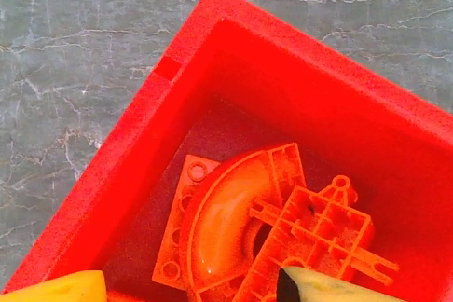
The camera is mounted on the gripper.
<question>Is there more horizontal room between the orange plate at (308,244) and the left edge of the photo than between it and the right edge?</question>
<answer>yes</answer>
<question>If a marble started at the orange plate at (308,244) and rolled straight toward the right edge of the photo, would it cross the photo's centre line?</question>
<answer>no</answer>
